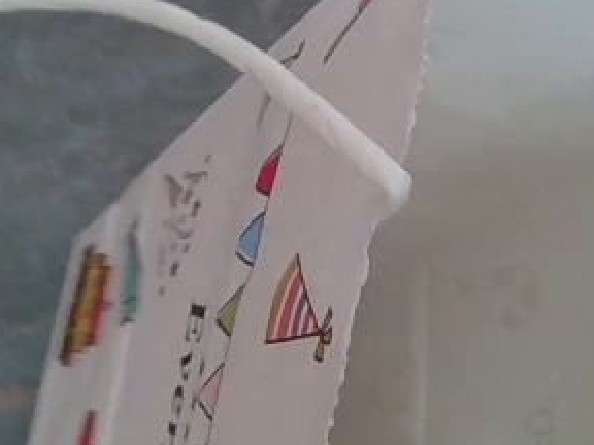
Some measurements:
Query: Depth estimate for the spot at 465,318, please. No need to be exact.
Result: 10 inches
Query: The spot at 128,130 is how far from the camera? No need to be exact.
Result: 17 inches
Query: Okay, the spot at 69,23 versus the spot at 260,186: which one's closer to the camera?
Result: The spot at 260,186
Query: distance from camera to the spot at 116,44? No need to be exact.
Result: 17 inches
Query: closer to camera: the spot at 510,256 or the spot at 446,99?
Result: The spot at 446,99
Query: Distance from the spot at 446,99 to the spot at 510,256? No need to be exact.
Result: 3 inches
